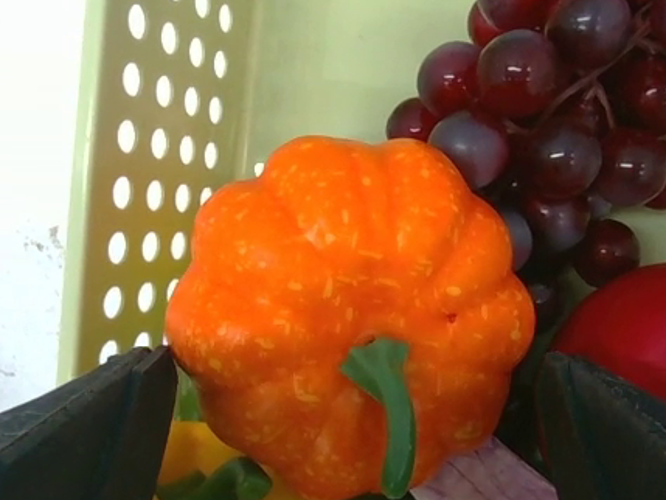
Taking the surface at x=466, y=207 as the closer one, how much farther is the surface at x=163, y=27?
The depth of the surface at x=163, y=27 minus the depth of the surface at x=466, y=207 comes out to 0.05 m.

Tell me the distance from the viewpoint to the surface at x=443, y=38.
The surface at x=443, y=38 lies at roughly 0.23 m from the camera.

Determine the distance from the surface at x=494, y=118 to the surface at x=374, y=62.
In the real scene, the surface at x=494, y=118 and the surface at x=374, y=62 are separated by 0.08 m, point to point.

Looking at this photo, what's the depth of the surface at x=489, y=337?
Looking through the camera, the surface at x=489, y=337 is about 0.14 m away.

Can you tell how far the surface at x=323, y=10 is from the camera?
In this image, the depth of the surface at x=323, y=10 is roughly 0.24 m.

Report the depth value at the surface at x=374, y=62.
The depth at the surface at x=374, y=62 is 0.23 m.

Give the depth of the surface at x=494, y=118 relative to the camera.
In camera coordinates, the surface at x=494, y=118 has a depth of 0.17 m.

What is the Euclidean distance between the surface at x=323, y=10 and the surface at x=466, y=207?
The vector from the surface at x=323, y=10 to the surface at x=466, y=207 has a length of 0.13 m.

